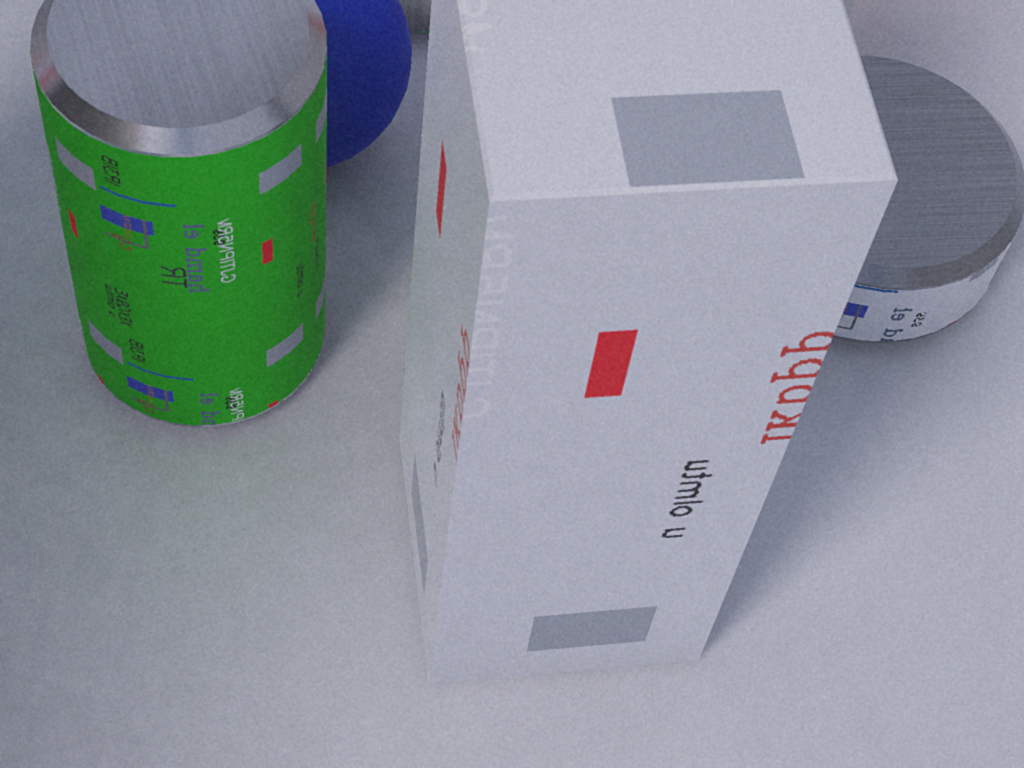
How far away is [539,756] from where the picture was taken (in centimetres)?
46.4

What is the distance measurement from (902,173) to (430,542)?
184 mm

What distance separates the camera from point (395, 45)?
1.709 feet

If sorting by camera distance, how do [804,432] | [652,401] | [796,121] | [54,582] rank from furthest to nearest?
1. [804,432]
2. [54,582]
3. [652,401]
4. [796,121]

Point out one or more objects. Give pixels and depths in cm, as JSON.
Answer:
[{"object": "can", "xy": [190, 195], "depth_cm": 41.8}]

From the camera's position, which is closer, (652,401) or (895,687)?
(652,401)

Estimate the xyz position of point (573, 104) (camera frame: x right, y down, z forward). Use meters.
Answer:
(0.010, -0.047, 0.318)

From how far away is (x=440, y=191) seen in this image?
374 mm

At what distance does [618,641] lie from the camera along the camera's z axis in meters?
0.46

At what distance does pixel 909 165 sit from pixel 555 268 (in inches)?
9.28

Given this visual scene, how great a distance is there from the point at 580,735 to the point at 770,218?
189 millimetres

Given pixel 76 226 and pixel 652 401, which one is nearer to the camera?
pixel 652 401

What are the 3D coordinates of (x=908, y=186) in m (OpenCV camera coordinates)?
(0.111, -0.055, 0.527)

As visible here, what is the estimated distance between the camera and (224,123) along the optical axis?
0.41m

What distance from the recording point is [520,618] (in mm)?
445

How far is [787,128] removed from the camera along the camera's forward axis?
31.9 cm

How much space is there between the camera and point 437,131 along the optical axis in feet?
1.22

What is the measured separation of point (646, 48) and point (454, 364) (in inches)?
3.07
